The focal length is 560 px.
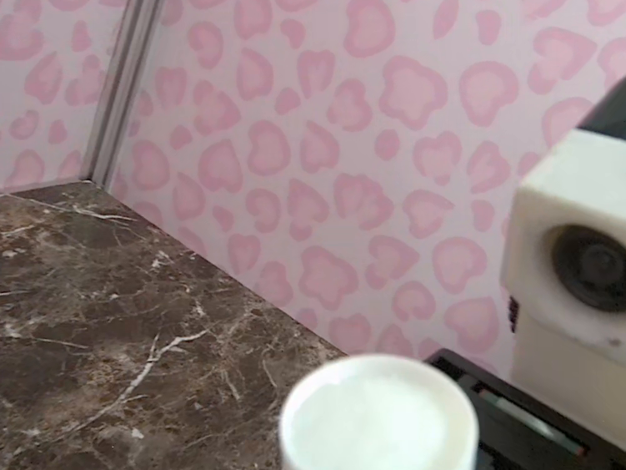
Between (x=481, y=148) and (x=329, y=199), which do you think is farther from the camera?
(x=329, y=199)

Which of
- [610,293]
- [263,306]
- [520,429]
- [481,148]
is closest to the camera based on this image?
[610,293]

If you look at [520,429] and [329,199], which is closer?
[520,429]

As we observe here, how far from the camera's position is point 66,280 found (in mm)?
625

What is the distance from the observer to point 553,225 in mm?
98

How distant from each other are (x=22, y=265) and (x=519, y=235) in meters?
0.611

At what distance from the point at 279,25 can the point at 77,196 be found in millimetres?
341

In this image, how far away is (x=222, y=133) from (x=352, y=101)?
195 mm

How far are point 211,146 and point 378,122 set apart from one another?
24.7 centimetres

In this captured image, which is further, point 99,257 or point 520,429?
point 99,257

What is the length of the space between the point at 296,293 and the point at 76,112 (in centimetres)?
37.6

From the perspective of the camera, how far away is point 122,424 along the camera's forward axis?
0.490m

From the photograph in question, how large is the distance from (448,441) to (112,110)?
0.842 meters

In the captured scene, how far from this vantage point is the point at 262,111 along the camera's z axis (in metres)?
0.782

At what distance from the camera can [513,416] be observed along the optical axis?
136mm

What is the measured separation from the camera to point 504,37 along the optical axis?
0.650 metres

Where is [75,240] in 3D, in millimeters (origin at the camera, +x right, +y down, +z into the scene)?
(-276, 6, 698)

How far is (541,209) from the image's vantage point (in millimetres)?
98

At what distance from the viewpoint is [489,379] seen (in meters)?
0.152

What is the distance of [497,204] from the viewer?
0.686 m

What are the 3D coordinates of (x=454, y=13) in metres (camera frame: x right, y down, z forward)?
(0.174, -0.249, 0.667)

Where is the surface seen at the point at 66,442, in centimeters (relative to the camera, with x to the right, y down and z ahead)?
(-18.8, 15.1, 45.5)

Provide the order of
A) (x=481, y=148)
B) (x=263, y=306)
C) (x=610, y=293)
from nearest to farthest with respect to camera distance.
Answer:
1. (x=610, y=293)
2. (x=481, y=148)
3. (x=263, y=306)
